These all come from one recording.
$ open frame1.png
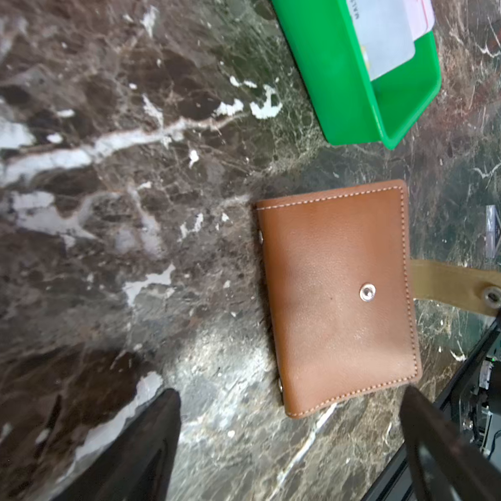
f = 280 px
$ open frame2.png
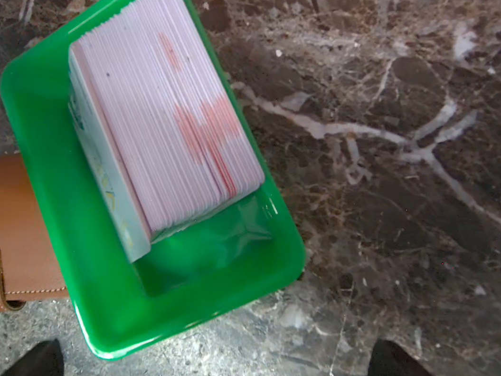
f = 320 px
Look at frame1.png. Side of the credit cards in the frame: right.
